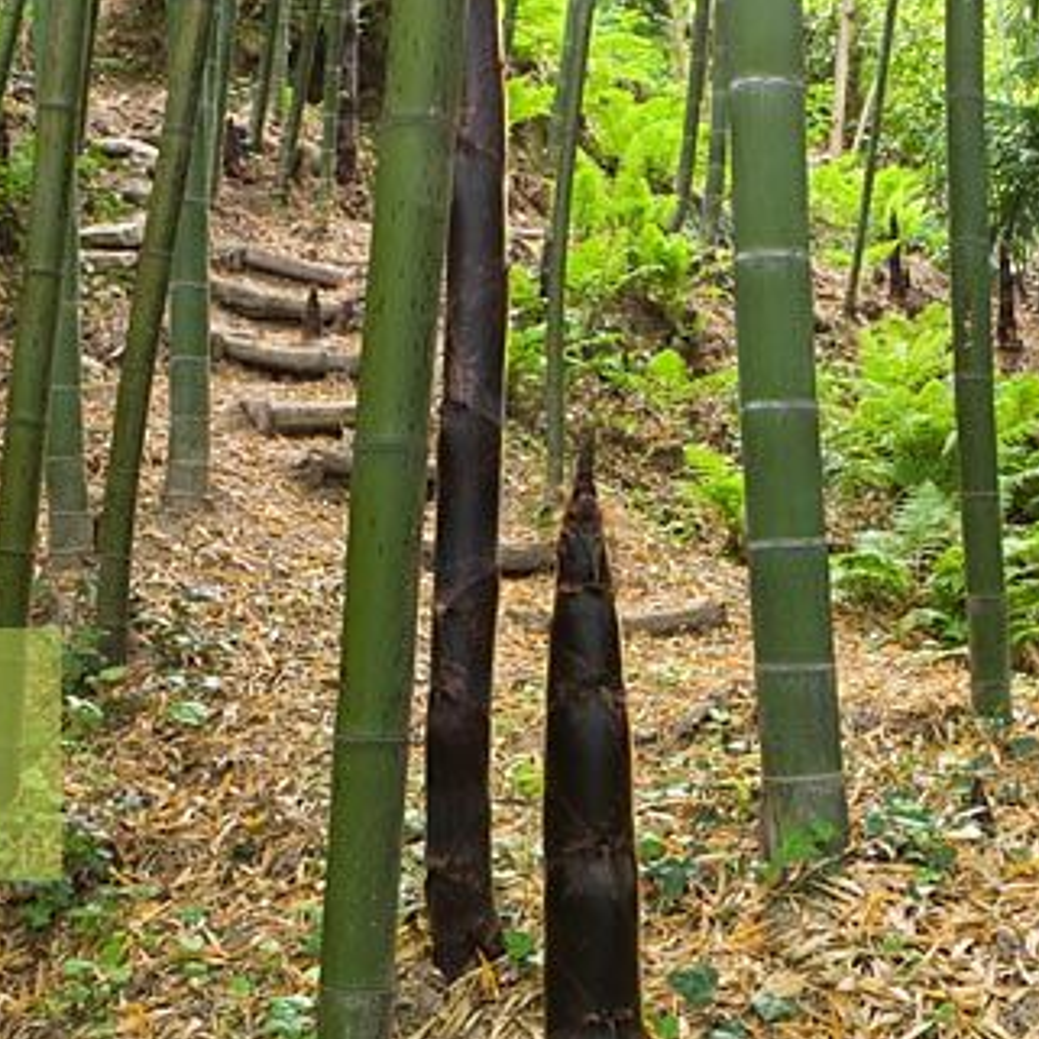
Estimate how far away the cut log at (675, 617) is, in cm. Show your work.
Edge pixels: (622, 631), (729, 610)
Actual size ≈ 36.4 cm
Size in the image = √((729 − 622)² + (631 − 610)²) = 109 px
Focal length ≈ 1560 px
Distance from the camera = focal length × actual size / size in the image = 1560 × 36.4 / 109 = 521.0 cm
